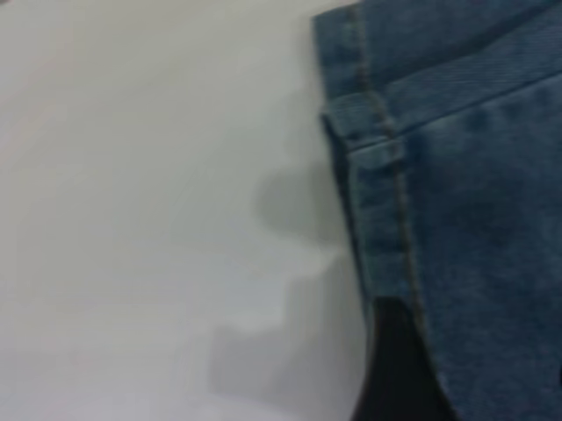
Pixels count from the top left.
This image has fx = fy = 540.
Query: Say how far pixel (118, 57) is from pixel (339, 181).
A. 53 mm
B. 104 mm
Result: B. 104 mm
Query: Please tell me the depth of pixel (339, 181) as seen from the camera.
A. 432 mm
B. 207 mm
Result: B. 207 mm
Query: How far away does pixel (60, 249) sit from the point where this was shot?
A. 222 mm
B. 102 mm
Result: A. 222 mm
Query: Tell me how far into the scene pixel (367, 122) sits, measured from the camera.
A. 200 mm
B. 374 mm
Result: A. 200 mm
